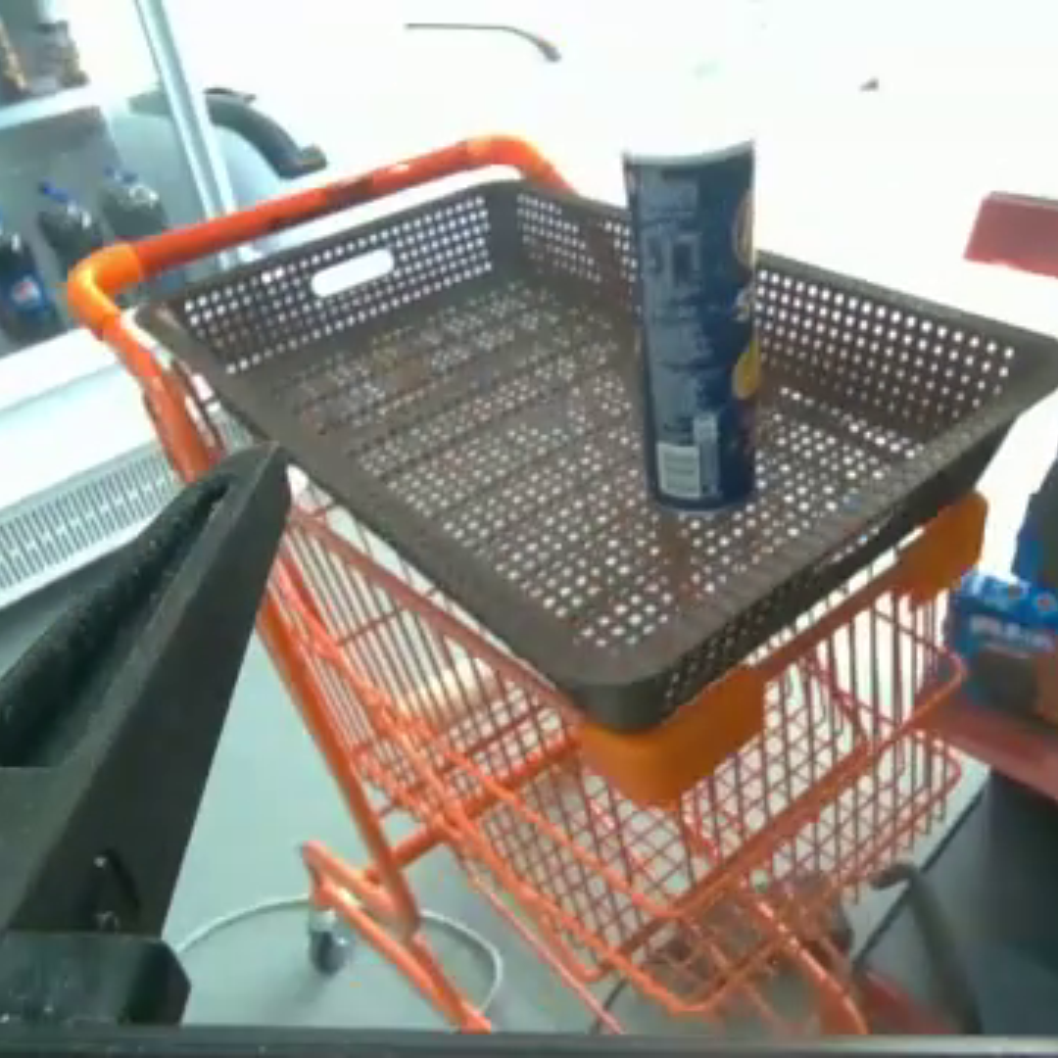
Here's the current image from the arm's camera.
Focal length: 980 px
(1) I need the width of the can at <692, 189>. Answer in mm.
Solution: 58
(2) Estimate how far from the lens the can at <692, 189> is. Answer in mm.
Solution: 439
